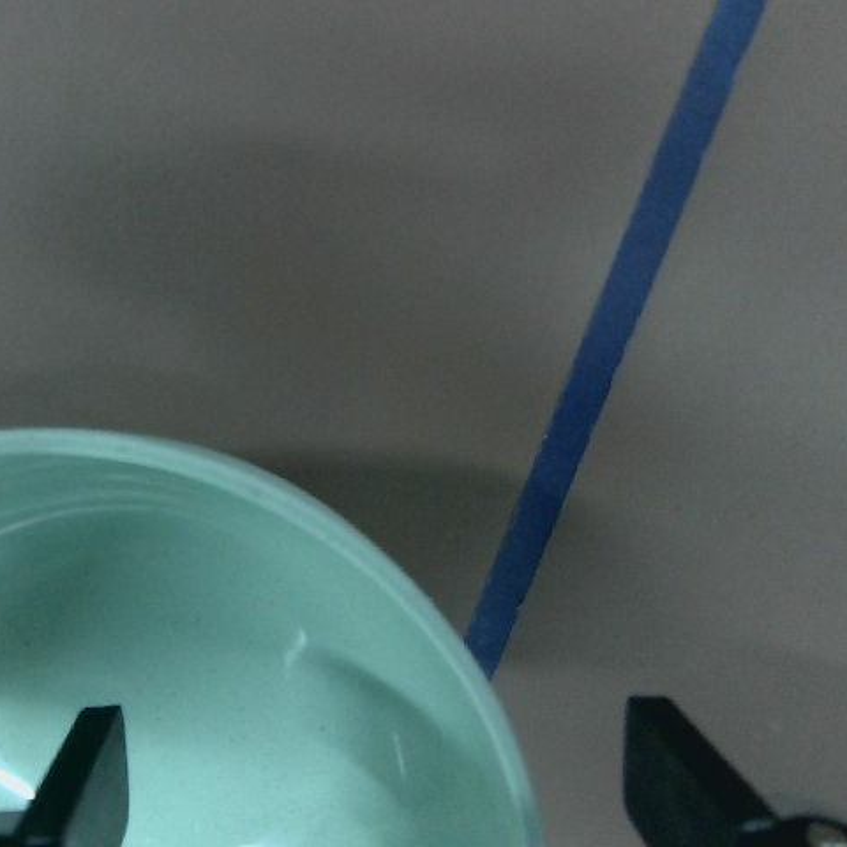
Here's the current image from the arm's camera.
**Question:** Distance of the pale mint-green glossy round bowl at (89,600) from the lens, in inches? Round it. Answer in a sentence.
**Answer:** The pale mint-green glossy round bowl at (89,600) lies at roughly 7 inches from the camera.

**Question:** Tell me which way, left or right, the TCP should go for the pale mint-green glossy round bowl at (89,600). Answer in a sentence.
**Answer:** With the gripper as reference, the pale mint-green glossy round bowl at (89,600) sits to the left.

